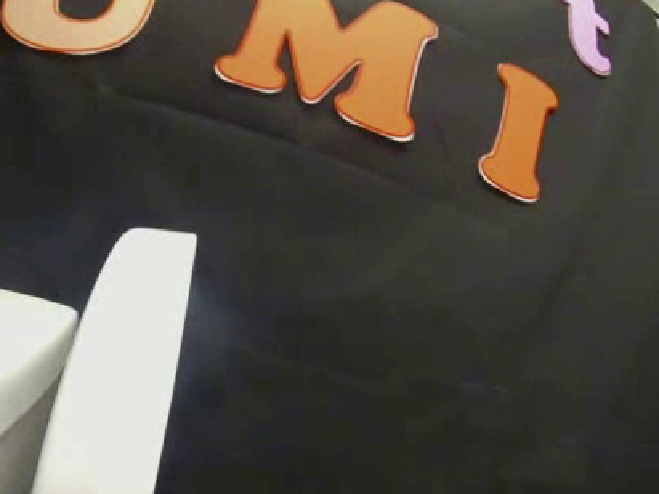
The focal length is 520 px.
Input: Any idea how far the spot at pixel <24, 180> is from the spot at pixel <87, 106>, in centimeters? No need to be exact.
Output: Somewhere around 22 cm.
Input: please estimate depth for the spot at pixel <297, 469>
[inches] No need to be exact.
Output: The camera is 42 in from the spot at pixel <297, 469>.
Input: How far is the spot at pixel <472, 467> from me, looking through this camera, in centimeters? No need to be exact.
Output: About 116 cm from the camera.
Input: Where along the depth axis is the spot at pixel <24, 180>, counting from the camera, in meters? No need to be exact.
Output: Close to 0.91 m.
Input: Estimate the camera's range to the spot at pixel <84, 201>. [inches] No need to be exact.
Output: The camera is 37 in from the spot at pixel <84, 201>.
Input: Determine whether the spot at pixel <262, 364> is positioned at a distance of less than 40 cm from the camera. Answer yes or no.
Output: no
